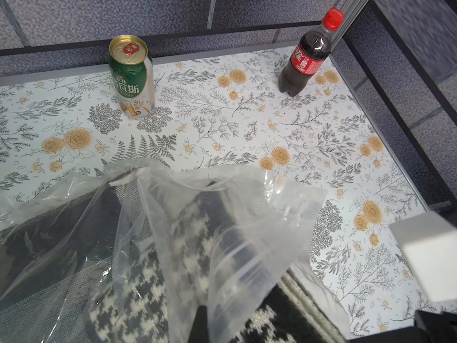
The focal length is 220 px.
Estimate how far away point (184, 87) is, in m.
0.460
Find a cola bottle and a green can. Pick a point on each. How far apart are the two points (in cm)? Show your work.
Cola bottle: pixel (309, 54), depth ≈ 41.9 cm
Green can: pixel (131, 77), depth ≈ 32.1 cm
Gap in the image plane ≈ 32.2 cm
Depth gap = 41.9 − 32.1 = 9.8 cm
Total distance = √(gap in the image plane² + depth gap²) = √(32.2² + 9.8²) = 33.7 cm
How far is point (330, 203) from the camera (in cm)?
43.9
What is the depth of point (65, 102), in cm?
39.6
